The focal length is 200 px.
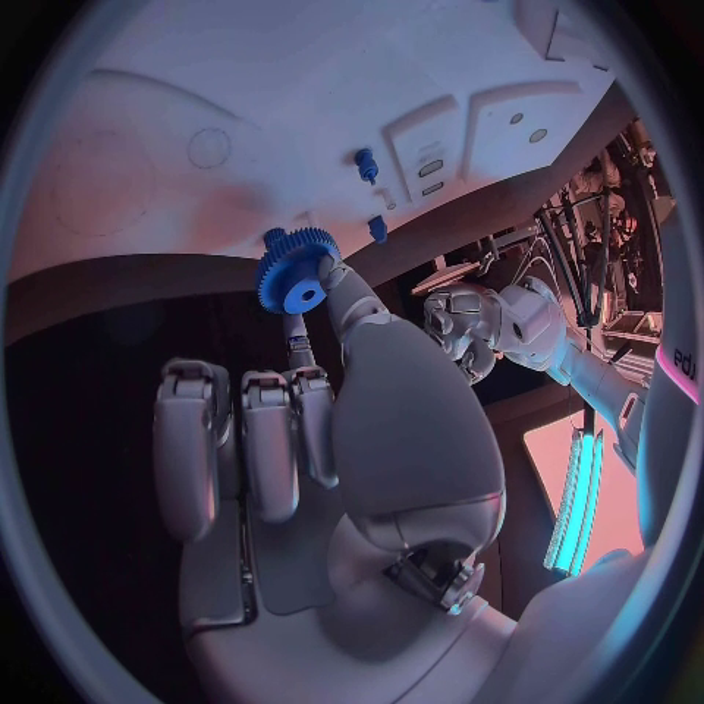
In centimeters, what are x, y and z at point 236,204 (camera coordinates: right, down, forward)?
(-7.9, -8.5, 11.5)

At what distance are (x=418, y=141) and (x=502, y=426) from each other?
299.3 cm

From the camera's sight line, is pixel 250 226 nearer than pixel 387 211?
Yes

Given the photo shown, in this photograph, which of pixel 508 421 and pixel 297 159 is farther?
pixel 508 421

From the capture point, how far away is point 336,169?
12.4cm

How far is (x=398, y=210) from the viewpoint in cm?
21.4

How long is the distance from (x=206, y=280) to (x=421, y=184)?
0.815 feet

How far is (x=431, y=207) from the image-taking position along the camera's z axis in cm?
22.6

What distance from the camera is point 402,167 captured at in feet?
0.43

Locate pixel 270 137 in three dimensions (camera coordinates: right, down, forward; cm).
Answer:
(-4.1, -9.4, 7.9)

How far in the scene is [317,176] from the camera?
12.5cm

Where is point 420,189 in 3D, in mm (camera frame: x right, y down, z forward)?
(75, -133, 169)

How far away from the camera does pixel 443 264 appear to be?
145.1 centimetres

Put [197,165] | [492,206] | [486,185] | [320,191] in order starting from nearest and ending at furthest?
[197,165] < [320,191] < [486,185] < [492,206]

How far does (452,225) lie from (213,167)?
392 mm

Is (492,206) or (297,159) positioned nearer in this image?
(297,159)

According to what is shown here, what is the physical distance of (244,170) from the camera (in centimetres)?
9.2

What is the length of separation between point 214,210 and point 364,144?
11.1 cm

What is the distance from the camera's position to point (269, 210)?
0.14m

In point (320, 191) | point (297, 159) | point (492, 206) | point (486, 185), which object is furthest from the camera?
point (492, 206)

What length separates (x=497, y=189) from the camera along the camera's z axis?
212 mm

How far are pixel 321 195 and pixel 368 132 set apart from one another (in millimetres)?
62

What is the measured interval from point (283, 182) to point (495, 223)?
1.714 ft
